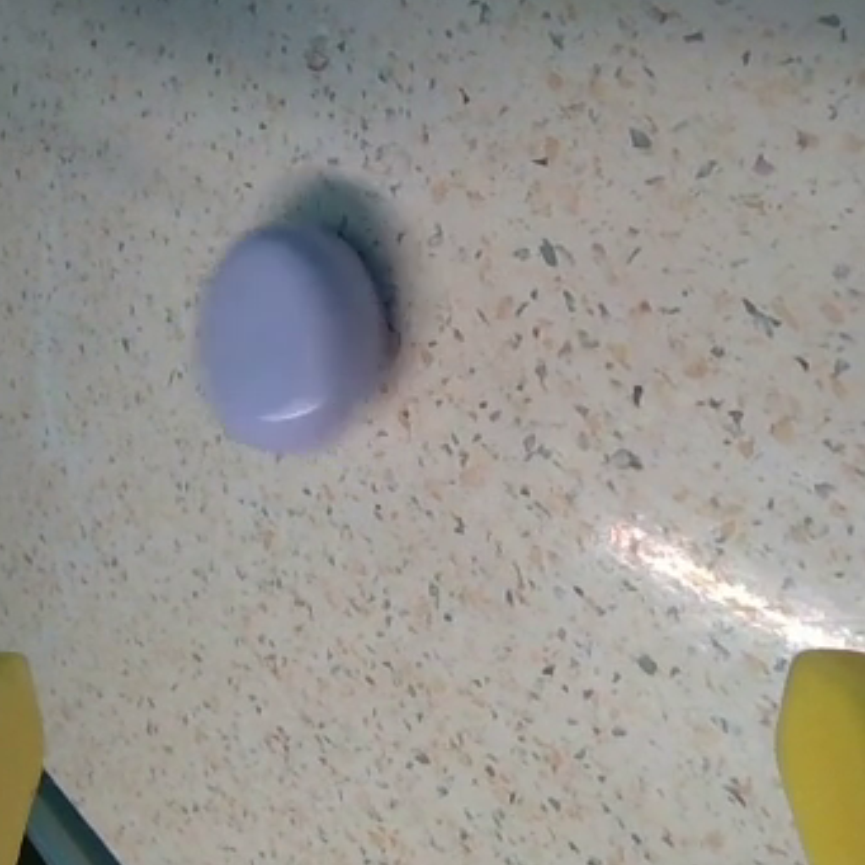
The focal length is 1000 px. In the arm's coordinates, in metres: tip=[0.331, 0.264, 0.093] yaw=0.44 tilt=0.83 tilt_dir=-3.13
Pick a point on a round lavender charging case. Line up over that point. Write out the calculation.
Round lavender charging case: pixel (295, 336)
Going straight down, the gripper lands at: (791, 499)
Offset right in the image ≈ -0.095 m
Offset up in the image ≈ 0.018 m
Image right, in the arm's axes = (cos(yaw), sin(yaw)) = (cos(0.44), sin(0.44)) = (0.905, 0.426)
Image up, in the arm's axes = (-sin(yaw), cos(yaw)) = (-0.426, 0.905)
Move = offset right × image right + offset up × image up = -0.095 × (0.905, 0.426) + 0.018 × (-0.426, 0.905) = (-0.094, -0.024) m
New position = tip + move = (0.331, 0.264) + (-0.094, -0.024) = (0.237, 0.240) m
Distance to move = √((-0.094)² + (-0.024)²) = 0.097 m
Already lined up (within 0.02 m)? 0.097 ≥ 0.02, so no
